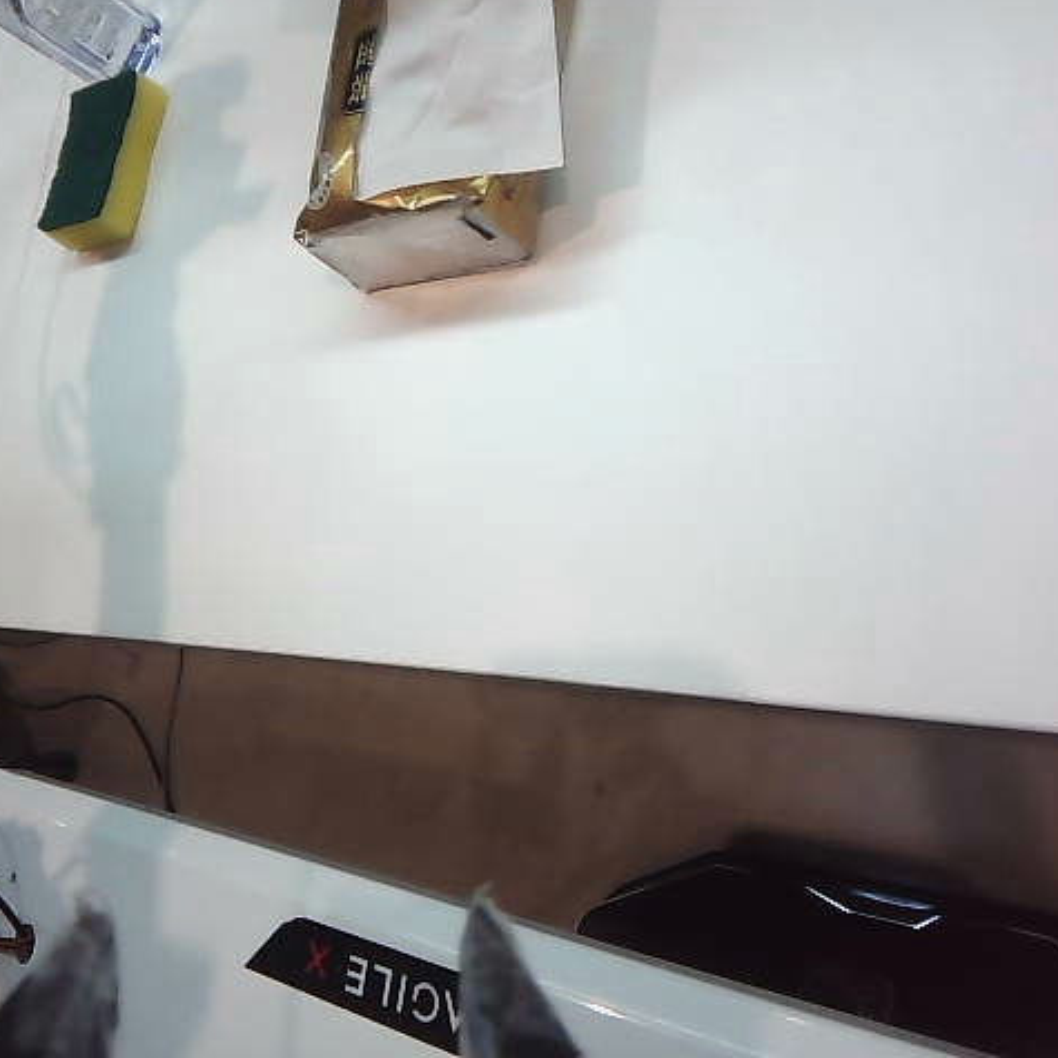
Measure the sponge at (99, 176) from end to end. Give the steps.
True size ≈ 11.7 cm
Opposite edges: (80, 251), (127, 72)
Size in pixels = sqrt((127 - 80)^2 + (251 - 72)^2) = 185 px
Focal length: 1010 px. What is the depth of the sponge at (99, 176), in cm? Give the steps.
Depth = focal length * true size / size in pixels = 1010 * 11.7 / 185 = 63.9 cm
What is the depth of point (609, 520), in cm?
37.9
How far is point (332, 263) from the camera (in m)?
0.47
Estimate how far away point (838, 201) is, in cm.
35.0
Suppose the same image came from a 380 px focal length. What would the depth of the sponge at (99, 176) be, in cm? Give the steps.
Depth = focal length * true size / size in pixels = 380 * 11.7 / 185 = 24.0 cm
